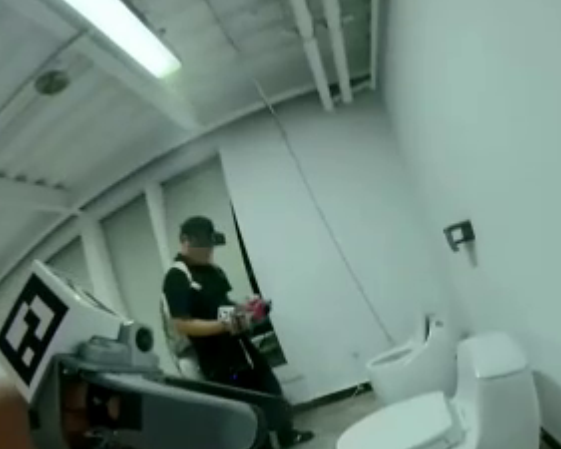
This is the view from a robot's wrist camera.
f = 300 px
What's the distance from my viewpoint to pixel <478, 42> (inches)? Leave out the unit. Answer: 33
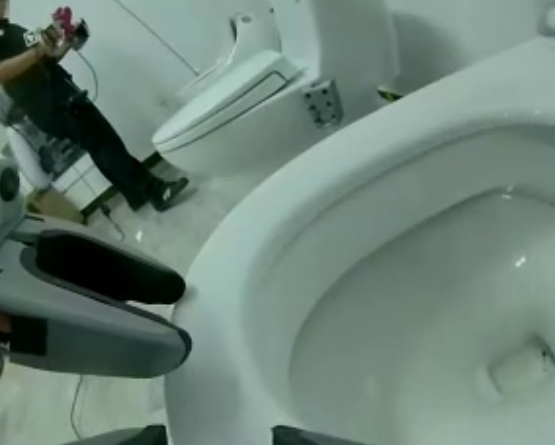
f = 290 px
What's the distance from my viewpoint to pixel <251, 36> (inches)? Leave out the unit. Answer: 59
